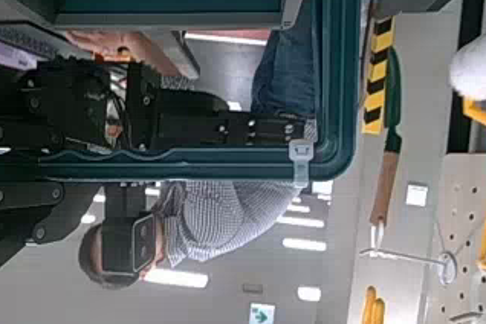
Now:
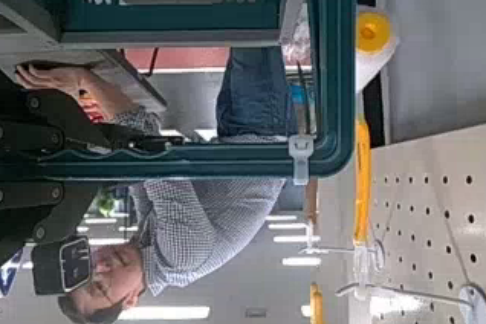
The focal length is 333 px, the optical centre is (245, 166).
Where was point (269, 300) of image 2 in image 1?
[268, 278]
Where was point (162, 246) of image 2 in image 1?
[189, 220]
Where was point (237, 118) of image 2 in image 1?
[276, 96]
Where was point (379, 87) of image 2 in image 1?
hidden
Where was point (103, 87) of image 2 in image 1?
[146, 45]
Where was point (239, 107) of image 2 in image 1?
[280, 85]
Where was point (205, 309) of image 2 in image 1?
[203, 279]
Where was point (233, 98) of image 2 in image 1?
[275, 73]
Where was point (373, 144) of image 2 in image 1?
[451, 149]
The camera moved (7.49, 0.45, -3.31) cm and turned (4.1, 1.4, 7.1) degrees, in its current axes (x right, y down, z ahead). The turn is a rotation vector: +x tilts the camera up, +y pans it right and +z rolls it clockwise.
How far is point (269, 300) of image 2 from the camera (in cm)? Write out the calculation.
Match in image 1: (268, 278)
Lens distortion: small
With the camera's turn undone = (268, 278) rotated by (-4.1, -1.4, -7.1) degrees = (276, 302)
Shift in x = 276 - 269 = 7 px, too small to triangulate
Depth ~ 358.3 cm
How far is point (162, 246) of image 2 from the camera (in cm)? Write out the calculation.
Match in image 1: (189, 220)
Lens distortion: small
With the camera's turn undone = (189, 220) rotated by (-4.1, -1.4, -7.1) degrees = (188, 252)
Shift in x = 188 - 162 = 26 px
Pixels from centre = 188 - 245 = -57 px
Depth = (focal length * move right - pixels from centre * move ahead) / shift = (333 * 7.49 - (-57) * (-3.31)) / 26 = (2494.17 - 188.67) / 26 = 2305.5 / 26 = 88.7 cm
